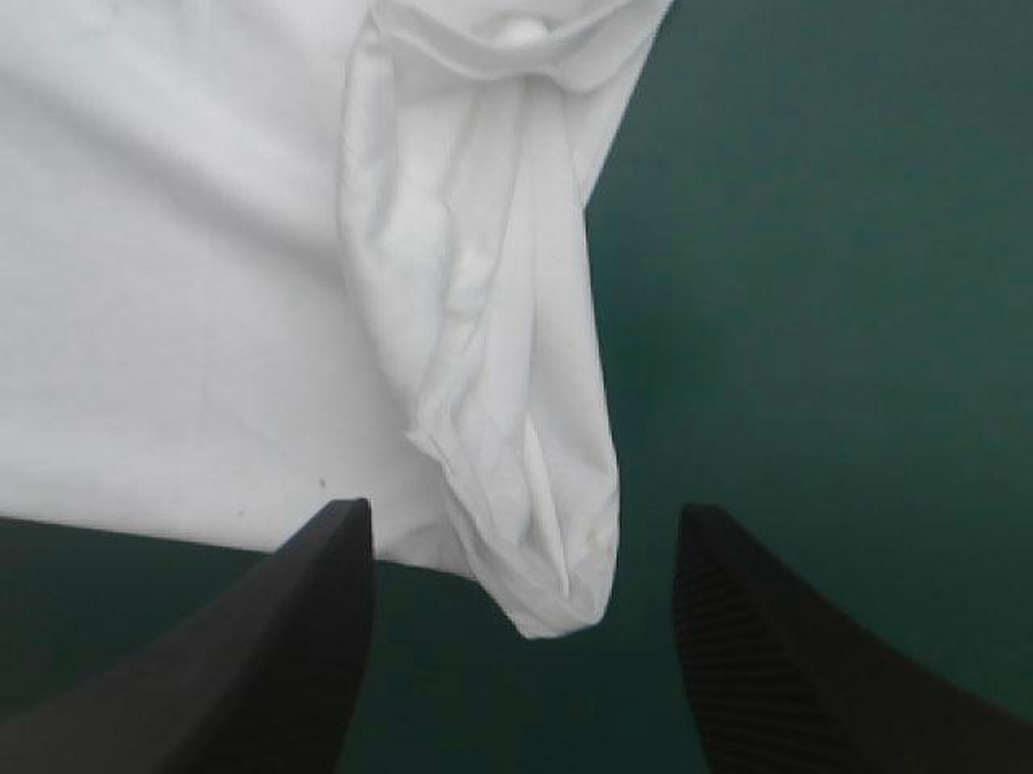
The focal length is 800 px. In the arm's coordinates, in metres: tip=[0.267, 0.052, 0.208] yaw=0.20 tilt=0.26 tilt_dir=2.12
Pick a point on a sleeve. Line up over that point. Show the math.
Sleeve: pixel (486, 104)
Where the gripper would land: (555, 408)
Error right in the image ≈ -0.023 m
Error up in the image ≈ 0.091 m
Image right, in the arm's axes = (cos(yaw), sin(yaw)) = (cos(0.20), sin(0.20)) = (0.980, 0.199)
Image up, in the arm's axes = (-sin(yaw), cos(yaw)) = (-0.199, 0.980)
Move = error right × image right + error up × image up = -0.023 × (0.980, 0.199) + 0.091 × (-0.199, 0.980) = (-0.041, 0.085) m
New position = tip + move = (0.267, 0.052) + (-0.041, 0.085) = (0.226, 0.137) m
Length of the move = √((-0.041)² + 0.085²) = 0.094 m
Lined up before moving (within 0.02 m)? 0.094 ≥ 0.02, so no
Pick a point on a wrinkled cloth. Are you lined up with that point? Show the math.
Wrinkled cloth: pixel (296, 258)
Where the gripper would land: (555, 408)
Error right in the image ≈ -0.081 m
Error up in the image ≈ 0.044 m
Image right, in the arm's axes = (cos(yaw), sin(yaw)) = (cos(0.20), sin(0.20)) = (0.980, 0.199)
Image up, in the arm's axes = (-sin(yaw), cos(yaw)) = (-0.199, 0.980)
Move = error right × image right + error up × image up = -0.081 × (0.980, 0.199) + 0.044 × (-0.199, 0.980) = (-0.088, 0.027) m
New position = tip + move = (0.267, 0.052) + (-0.088, 0.027) = (0.179, 0.079) m
Length of the move = √((-0.088)² + 0.027²) = 0.092 m
Lined up (within 0.02 m)? 0.092 ≥ 0.02, so no
